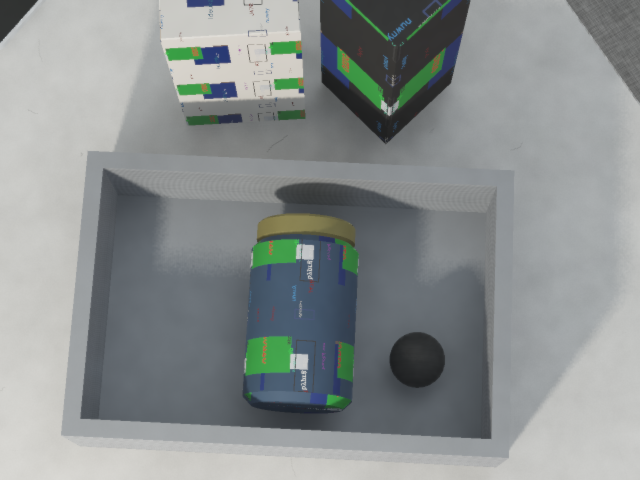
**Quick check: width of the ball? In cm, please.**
Approximately 3.8 cm.

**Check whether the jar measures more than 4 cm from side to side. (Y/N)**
Y

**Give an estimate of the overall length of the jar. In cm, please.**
Estimated 13.9 cm.

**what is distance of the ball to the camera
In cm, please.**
I'd estimate 98.3 cm.

